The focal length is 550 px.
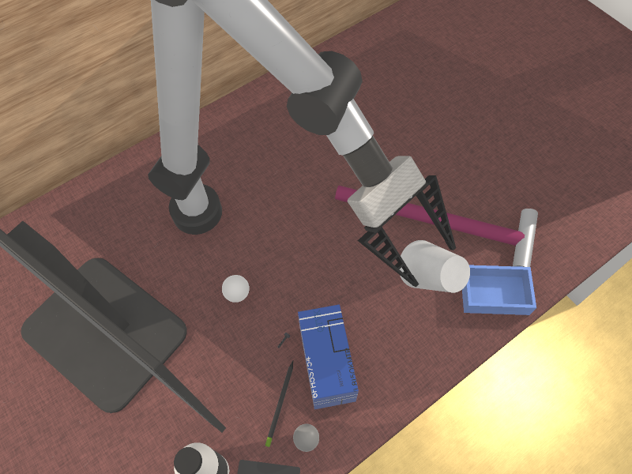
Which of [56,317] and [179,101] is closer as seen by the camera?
[179,101]

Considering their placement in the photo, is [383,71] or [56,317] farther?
[383,71]

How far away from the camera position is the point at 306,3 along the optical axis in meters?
1.05

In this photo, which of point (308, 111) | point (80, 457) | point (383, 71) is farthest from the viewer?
point (383, 71)

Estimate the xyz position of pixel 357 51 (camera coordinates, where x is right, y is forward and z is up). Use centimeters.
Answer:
(8.5, 113.4, 37.9)

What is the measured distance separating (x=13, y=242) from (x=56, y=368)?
1.348 ft

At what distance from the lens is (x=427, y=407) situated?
2.645 feet

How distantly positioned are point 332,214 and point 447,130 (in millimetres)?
282

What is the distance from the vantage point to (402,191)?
2.253ft

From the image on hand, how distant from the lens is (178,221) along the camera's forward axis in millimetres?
917

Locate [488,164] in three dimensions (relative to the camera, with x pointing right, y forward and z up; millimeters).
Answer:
(312, 1000, 130)

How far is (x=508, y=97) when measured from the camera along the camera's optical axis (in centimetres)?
107.2

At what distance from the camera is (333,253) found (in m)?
0.92

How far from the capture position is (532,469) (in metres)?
1.60

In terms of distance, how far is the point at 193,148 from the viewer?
2.474 ft

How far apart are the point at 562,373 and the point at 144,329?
1382 mm

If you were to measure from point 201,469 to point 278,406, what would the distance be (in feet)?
0.57
